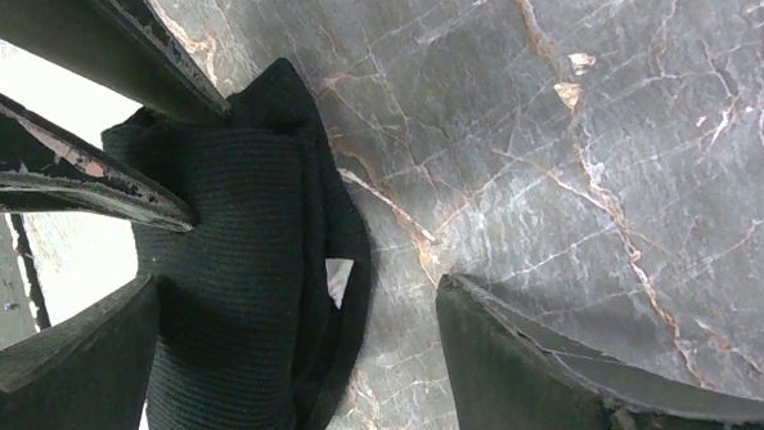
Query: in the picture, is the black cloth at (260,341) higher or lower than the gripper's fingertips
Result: lower
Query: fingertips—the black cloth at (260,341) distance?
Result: approx. 1.9cm
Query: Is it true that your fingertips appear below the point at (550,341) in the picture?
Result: no
